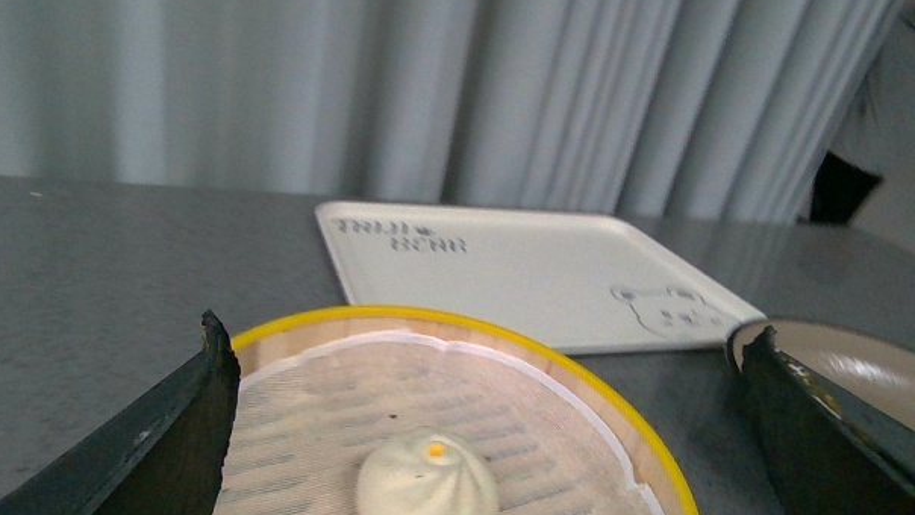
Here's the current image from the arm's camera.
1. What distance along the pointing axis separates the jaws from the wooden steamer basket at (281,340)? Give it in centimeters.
Approximately 16.3 centimeters.
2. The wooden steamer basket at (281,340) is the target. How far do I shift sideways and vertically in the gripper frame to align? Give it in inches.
3.3 inches left and 5.1 inches down.
